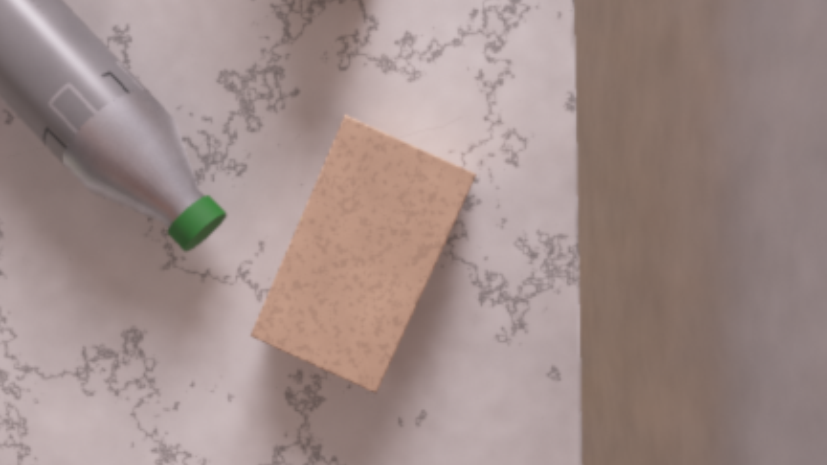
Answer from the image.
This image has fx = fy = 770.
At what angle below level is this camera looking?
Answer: 88 degrees.
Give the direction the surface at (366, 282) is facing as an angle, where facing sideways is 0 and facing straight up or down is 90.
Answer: 90 degrees.
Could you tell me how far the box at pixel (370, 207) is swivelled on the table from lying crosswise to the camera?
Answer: 66 degrees.
